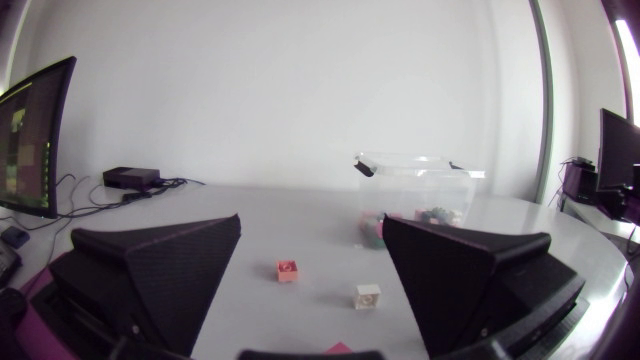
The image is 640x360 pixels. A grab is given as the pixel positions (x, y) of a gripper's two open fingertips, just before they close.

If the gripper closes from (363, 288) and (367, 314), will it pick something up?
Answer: Yes

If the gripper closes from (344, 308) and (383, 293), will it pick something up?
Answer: Yes

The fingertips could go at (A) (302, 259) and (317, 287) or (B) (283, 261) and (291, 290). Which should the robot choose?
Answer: B

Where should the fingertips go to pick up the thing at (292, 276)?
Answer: [[270, 275], [302, 273]]

